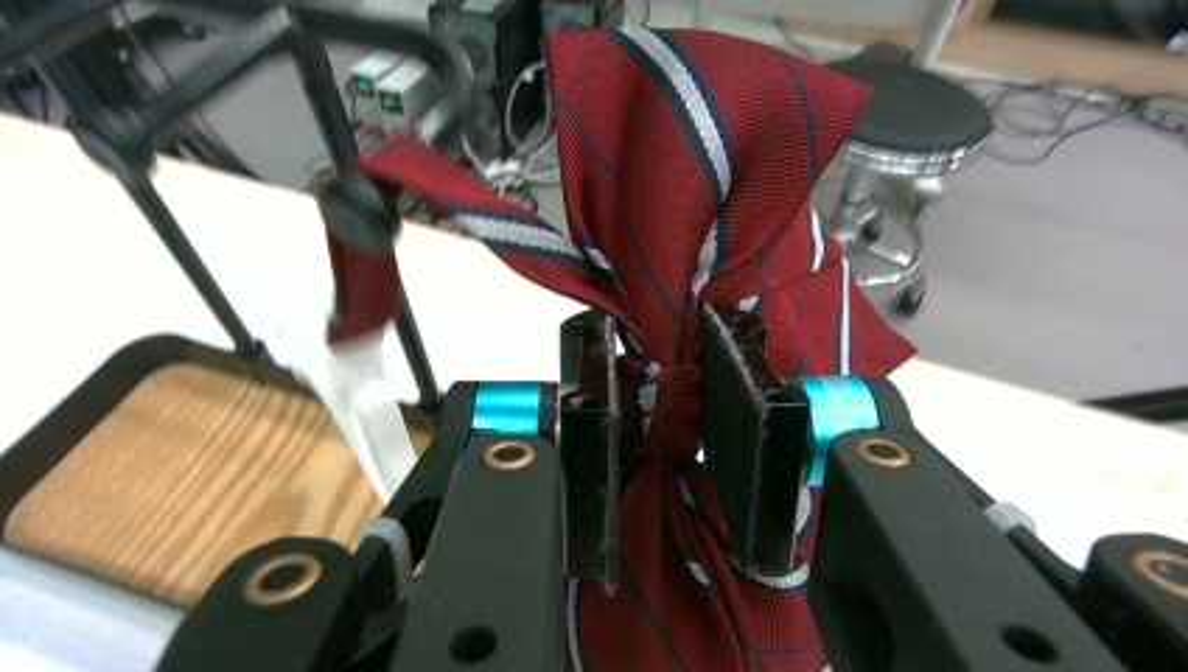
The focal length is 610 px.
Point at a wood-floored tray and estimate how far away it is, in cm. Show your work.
Position in the image: (152, 474)
Opposite edges: (149, 594), (234, 357)
Span in pixels = √((234 - 149)² + (594 - 357)²) = 252 px
Actual span ≈ 10.0 cm
Distance = focal length · actual span / span in pixels = 610 · 10.0 / 252 = 24.2 cm
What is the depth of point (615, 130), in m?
0.10
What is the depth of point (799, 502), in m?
0.08
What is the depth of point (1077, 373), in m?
1.17
